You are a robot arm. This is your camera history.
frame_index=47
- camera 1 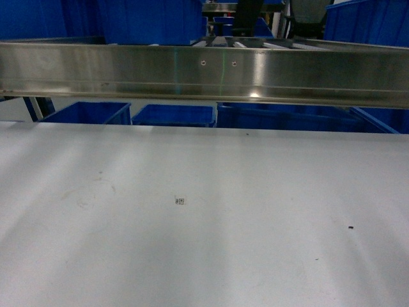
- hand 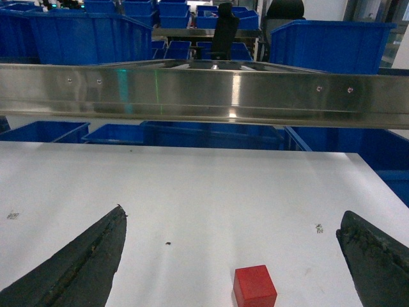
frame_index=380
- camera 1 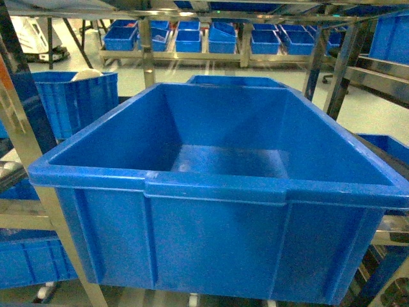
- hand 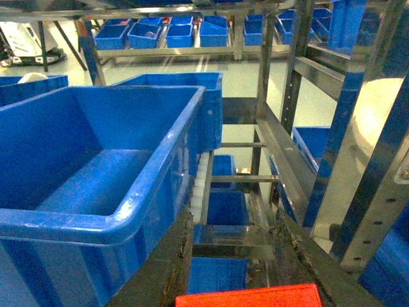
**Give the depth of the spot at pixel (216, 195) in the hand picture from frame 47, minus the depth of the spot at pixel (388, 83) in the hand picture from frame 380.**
201 millimeters.

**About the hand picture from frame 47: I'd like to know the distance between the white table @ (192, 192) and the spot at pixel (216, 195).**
42 millimeters.

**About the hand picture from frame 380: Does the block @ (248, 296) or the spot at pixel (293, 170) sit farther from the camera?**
The spot at pixel (293, 170).

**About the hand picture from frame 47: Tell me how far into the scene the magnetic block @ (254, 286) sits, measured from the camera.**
257 millimeters.

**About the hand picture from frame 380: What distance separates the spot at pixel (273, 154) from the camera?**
712 millimeters.

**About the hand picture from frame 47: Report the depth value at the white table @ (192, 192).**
448 millimeters.

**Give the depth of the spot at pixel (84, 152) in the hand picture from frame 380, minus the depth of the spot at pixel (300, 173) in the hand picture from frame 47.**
155 millimeters.

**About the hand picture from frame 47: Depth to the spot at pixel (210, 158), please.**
549 millimeters.

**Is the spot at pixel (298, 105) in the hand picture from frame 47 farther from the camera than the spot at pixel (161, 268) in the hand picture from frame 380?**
Yes.

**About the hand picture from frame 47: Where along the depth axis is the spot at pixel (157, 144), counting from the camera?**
868 millimeters.

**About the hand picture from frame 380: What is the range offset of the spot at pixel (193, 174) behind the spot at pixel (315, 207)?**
189 millimeters.

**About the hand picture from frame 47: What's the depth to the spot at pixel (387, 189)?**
472 millimeters.

